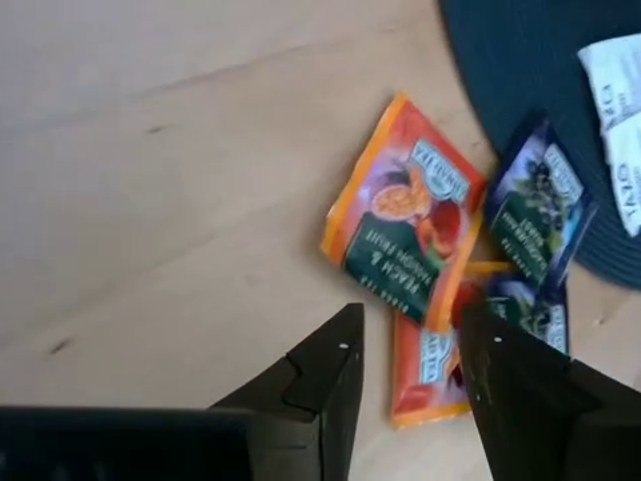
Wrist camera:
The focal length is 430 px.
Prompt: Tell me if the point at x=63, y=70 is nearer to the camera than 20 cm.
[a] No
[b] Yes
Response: b

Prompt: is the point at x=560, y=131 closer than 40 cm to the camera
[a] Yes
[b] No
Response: a

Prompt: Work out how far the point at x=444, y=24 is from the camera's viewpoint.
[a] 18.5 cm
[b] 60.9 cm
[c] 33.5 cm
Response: a

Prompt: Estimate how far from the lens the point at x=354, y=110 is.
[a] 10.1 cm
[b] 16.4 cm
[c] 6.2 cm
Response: b

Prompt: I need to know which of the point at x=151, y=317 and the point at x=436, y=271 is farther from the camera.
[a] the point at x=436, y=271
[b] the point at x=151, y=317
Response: a

